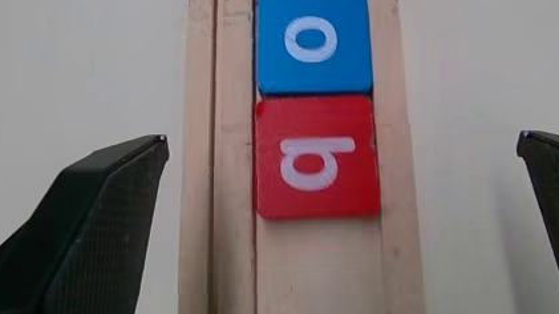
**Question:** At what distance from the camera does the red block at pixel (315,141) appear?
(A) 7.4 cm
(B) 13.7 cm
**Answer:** (B) 13.7 cm

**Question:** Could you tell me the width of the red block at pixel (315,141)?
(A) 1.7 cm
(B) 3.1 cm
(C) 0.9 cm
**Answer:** (B) 3.1 cm

